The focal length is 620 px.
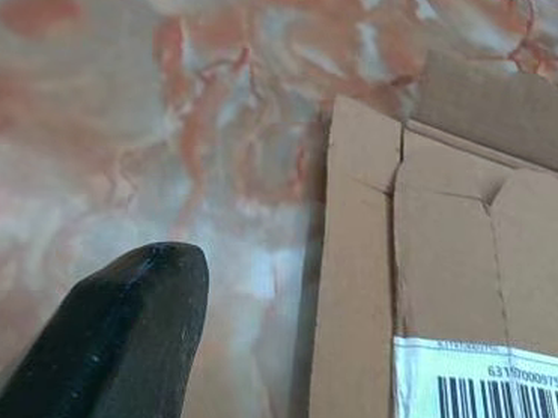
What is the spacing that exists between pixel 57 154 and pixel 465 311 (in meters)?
0.12

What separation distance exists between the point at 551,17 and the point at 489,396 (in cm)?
25.4

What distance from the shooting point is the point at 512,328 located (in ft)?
0.56

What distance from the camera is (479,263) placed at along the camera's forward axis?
0.18 metres

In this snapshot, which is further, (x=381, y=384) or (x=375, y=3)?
(x=375, y=3)

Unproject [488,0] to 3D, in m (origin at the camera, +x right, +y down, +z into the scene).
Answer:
(0.110, -0.110, 0.315)

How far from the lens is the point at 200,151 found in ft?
0.61

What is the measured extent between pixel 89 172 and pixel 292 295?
0.205 feet

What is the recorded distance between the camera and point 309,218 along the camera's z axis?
178 mm

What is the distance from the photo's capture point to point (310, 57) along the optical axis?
0.23 m

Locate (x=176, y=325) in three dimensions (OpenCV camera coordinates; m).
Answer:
(-0.014, 0.017, 0.090)

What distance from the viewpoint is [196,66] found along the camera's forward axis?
20.8 centimetres

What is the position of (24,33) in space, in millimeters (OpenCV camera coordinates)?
(-75, -52, 194)

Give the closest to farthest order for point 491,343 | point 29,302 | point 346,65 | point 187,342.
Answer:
point 187,342 → point 29,302 → point 491,343 → point 346,65

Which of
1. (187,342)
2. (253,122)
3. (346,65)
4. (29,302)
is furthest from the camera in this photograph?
(346,65)

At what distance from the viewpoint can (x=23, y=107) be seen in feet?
0.58

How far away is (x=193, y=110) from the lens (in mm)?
194

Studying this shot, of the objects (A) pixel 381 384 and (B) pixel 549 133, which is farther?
(B) pixel 549 133

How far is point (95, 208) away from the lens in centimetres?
16.2

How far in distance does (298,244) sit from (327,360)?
0.04m

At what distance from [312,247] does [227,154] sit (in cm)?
3.9

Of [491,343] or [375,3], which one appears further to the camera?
[375,3]

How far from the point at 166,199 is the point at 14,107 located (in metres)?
0.05
